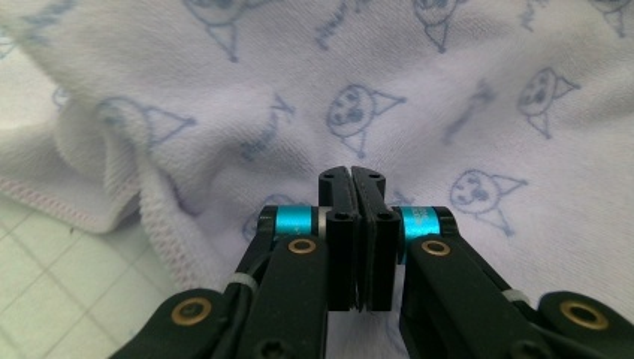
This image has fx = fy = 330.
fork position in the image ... can't see any fork
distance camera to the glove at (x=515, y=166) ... no glove visible
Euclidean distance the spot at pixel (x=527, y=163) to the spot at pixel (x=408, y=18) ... 7.1 cm
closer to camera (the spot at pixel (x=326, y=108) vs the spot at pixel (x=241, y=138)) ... the spot at pixel (x=241, y=138)
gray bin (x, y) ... no gray bin visible
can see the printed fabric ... yes
